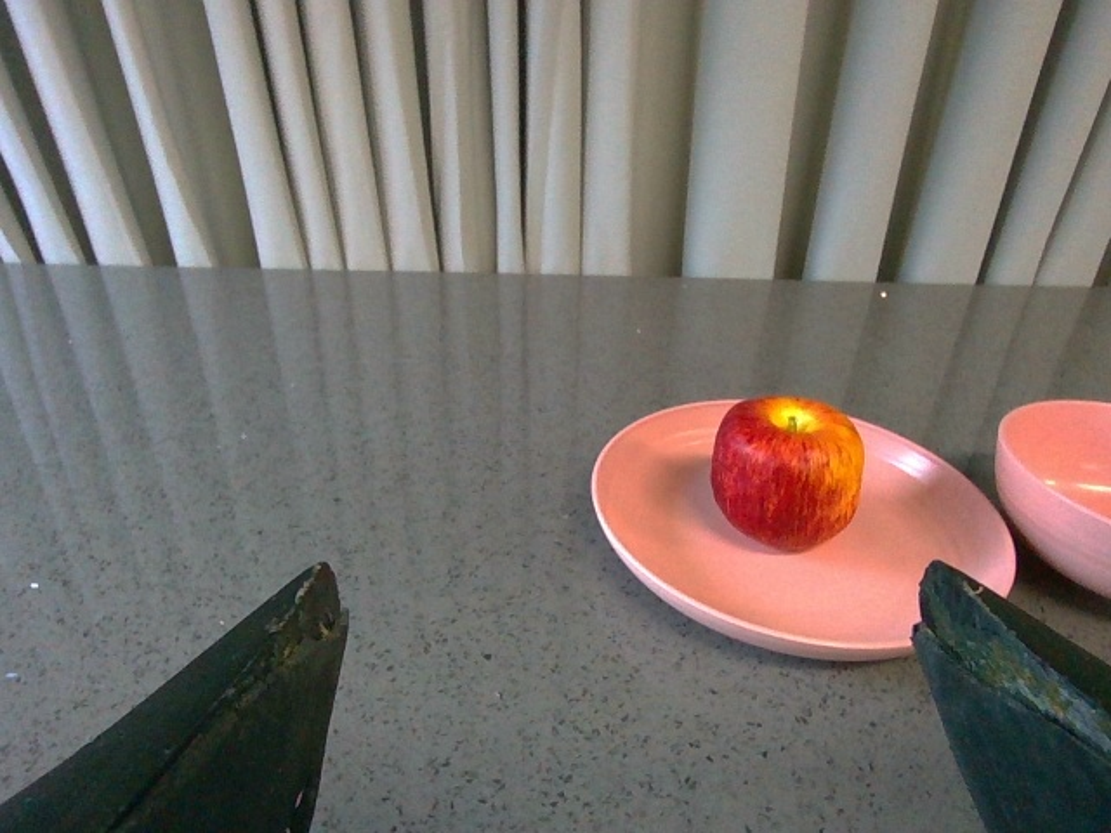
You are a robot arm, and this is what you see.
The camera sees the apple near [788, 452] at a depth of 30.4 cm.
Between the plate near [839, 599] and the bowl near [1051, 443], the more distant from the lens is the bowl.
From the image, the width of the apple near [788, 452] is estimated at 6.6 cm.
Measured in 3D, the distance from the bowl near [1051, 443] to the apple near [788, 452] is 17.9 cm.
